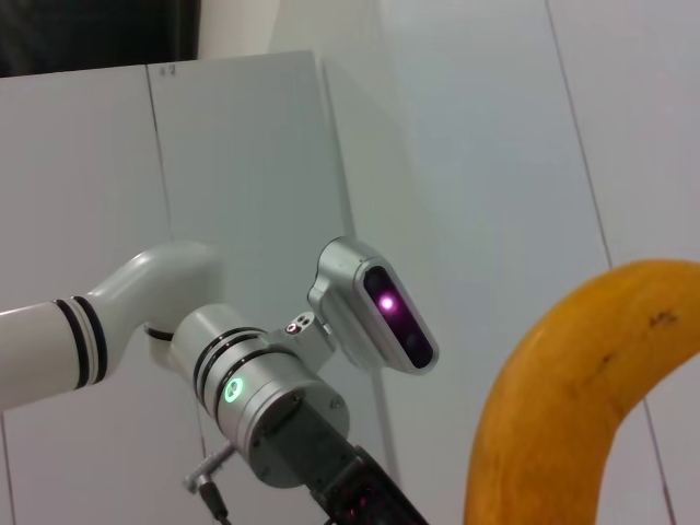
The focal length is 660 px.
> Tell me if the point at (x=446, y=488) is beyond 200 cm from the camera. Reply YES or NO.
NO
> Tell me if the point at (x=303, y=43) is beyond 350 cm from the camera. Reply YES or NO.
NO
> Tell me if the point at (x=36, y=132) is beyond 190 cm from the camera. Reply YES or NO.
NO
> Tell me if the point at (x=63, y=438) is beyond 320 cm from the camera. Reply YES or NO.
NO
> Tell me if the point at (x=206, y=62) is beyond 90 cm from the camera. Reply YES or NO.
YES
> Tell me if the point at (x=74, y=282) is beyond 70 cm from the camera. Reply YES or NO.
YES
